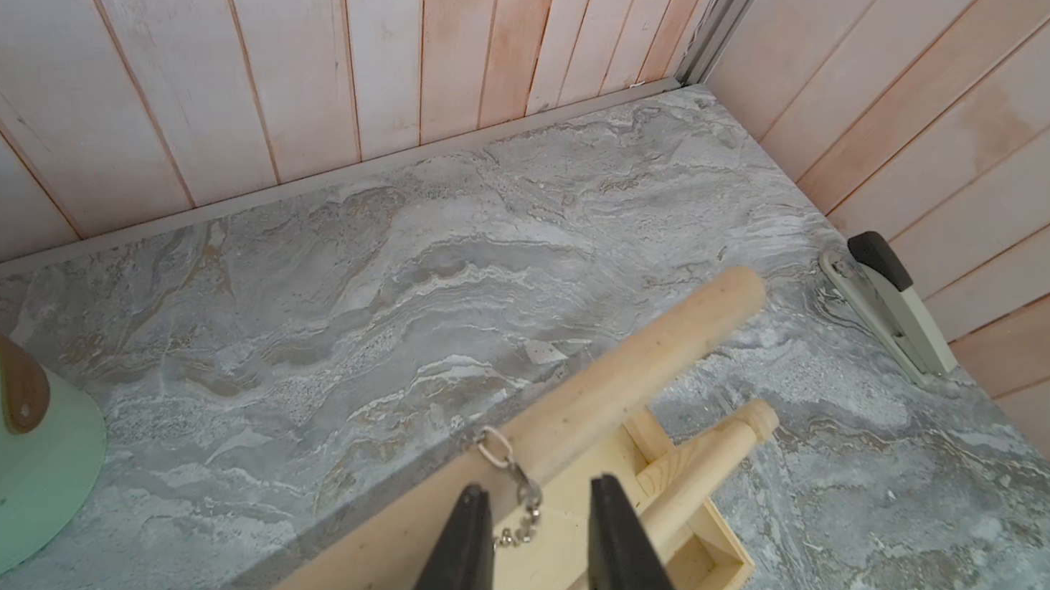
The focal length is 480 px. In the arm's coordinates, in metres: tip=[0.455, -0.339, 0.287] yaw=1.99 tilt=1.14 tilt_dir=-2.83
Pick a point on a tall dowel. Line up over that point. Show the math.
Tall dowel: at (349, 586)
Spot straight below the gripper: (515, 519)
Error right in the picture: about -0.034 m
Error up in the picture: about -0.012 m
Picture right, in the arm's axes = (cos(yaw), sin(yaw)) = (cos(1.99), sin(1.99)) = (-0.407, 0.913)
Picture up, in the arm's axes = (-sin(yaw), cos(yaw)) = (-0.913, -0.407)
Move = error right * picture right + error up * picture up = -0.034 * (-0.407, 0.913) + (-0.012) * (-0.913, -0.407) = (0.025, -0.026) m
Target = tip + move = (0.455, -0.339) + (0.025, -0.026) = (0.480, -0.365) m
Distance to move = sqrt(0.025^2 + (-0.026)^2) = 0.036 m
Lined up before the move (within 0.02 m)? 0.036 >= 0.02, so no
